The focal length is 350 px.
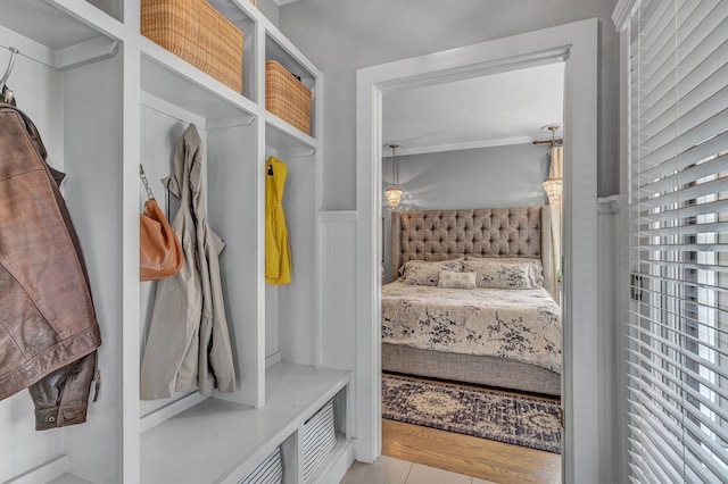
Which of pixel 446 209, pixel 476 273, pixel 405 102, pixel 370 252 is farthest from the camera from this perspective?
pixel 446 209

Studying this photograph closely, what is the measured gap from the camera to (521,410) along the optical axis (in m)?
2.39

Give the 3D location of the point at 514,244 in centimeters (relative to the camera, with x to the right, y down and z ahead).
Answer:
(200, 4, 458)

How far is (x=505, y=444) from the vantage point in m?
2.00

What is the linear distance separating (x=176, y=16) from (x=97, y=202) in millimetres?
627

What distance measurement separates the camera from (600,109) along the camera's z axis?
4.73 feet

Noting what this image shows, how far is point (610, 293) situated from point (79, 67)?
1.99m

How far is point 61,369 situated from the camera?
2.95 ft

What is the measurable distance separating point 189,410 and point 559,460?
188 cm

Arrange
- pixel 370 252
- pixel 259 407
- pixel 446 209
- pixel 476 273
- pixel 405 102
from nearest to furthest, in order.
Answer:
pixel 259 407 → pixel 370 252 → pixel 405 102 → pixel 476 273 → pixel 446 209

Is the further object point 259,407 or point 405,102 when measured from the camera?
point 405,102

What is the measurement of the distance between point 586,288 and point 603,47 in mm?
1002

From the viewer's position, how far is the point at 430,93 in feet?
10.7

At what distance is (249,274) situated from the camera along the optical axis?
4.64 feet

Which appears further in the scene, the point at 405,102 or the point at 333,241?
the point at 405,102

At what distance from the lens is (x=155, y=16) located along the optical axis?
3.46 feet

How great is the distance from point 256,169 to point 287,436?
3.40ft

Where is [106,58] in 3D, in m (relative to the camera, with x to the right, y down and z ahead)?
(-0.70, -0.50, 0.94)

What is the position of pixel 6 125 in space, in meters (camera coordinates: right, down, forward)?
(-0.84, -0.27, 0.81)

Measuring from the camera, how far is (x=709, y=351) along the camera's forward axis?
92 centimetres

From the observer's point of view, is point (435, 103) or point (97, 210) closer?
point (97, 210)

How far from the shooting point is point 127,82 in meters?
0.92

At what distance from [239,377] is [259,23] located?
1466mm
